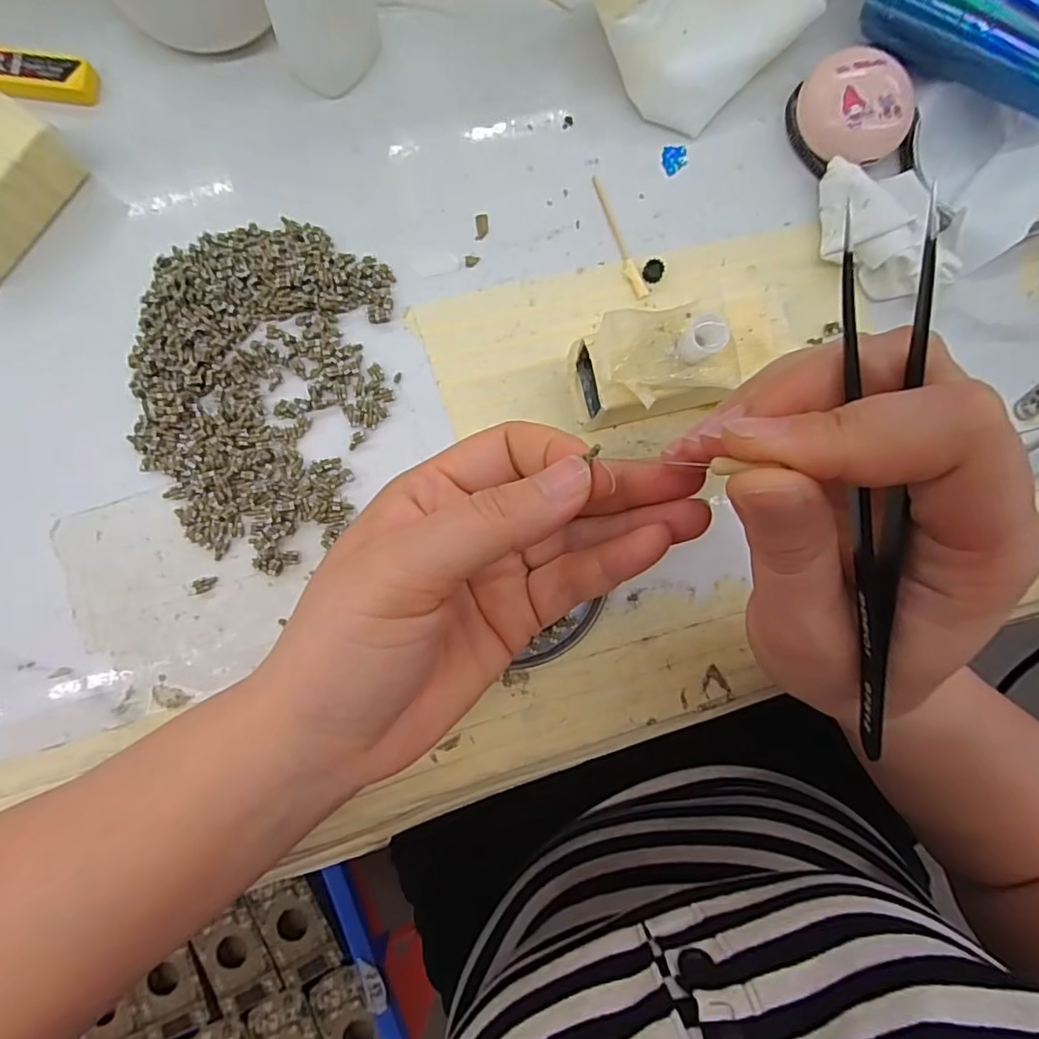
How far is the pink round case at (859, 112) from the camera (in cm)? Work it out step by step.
Endpoints: (860, 45), (861, 167)
True span ≈ 5.4 cm
Span in pixels = √((861 - 860)² + (167 - 45)²) = 122 px
Focal length ≈ 570 px
Depth = focal length · true span / span in pixels = 570 · 5.4 / 122 = 25.2 cm
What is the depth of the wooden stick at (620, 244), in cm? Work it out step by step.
Endpoints: (592, 179), (645, 298)
True span ≈ 5.8 cm
Span in pixels = √((645 - 592)² + (298 - 179)²) = 130 px
Depth = focal length · true span / span in pixels = 570 · 5.8 / 130 = 25.4 cm
